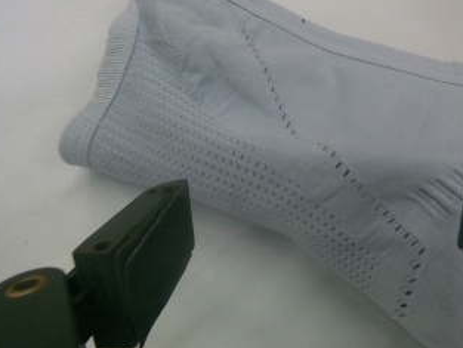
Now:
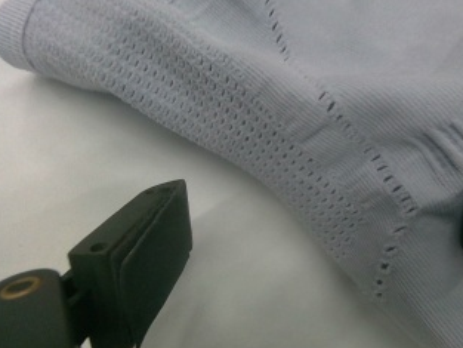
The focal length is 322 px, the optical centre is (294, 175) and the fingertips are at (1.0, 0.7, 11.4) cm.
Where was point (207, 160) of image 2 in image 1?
[237, 226]
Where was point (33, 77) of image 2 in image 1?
[88, 172]
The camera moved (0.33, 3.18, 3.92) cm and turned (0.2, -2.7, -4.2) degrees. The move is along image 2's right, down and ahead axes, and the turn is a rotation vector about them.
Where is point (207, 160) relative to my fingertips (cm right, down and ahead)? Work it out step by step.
Same point in image 1: (237, 226)
Lens distortion: small
Without the rotation = (237, 226) rotated by (-0.2, 2.7, 4.2) degrees = (249, 223)
Shift in y = 223 - 160 = 63 px
Pixels from centre = 223 - 175 = 48 px
Depth = (focal length * move down - pixels from centre * move ahead) / shift = (322 * 3.18 - 48 * 3.92) / 63 = (1023.96 - 188.16) / 63 = 835.8 / 63 = 13.3 cm
Right of the camera = (x - centre x) * depth / focal length = (207 - 294) * 13.3 / 322 = -3.6 cm
Down from the camera = (y - centre y) * depth / focal length = (160 - 175) * 13.3 / 322 = -0.6 cm
Offset = (right, down, depth) - fingertips = (-3.6, -0.6, 13.3) - (1.0, 0.7, 11.4) = (-4.6, -1.3, 1.9) cm
Would closing now pinch that exact spot? no
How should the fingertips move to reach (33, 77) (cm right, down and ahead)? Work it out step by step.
Same point in image 1: (88, 172)
Lens distortion: small
Without the rotation = (88, 172) rotated by (-0.2, 2.7, 4.2) degrees = (109, 159)
Shift in y = 159 - 77 = 82 px
Pixels from centre = 159 - 175 = -16 px
Depth = (focal length * move down - pixels from centre * move ahead) / shift = (322 * 3.18 - (-16) * 3.92) / 82 = (1023.96 - (-62.72)) / 82 = 1086.68 / 82 = 13.3 cm
Right of the camera = (x - centre x) * depth / focal length = (33 - 294) * 13.3 / 322 = -10.8 cm
Down from the camera = (y - centre y) * depth / focal length = (77 - 175) * 13.3 / 322 = -4.0 cm
Offset = (right, down, depth) - fingertips = (-10.8, -4.0, 13.3) - (1.0, 0.7, 11.4) = (-11.8, -4.7, 1.9) cm
Would closing now pinch that exact spot? no
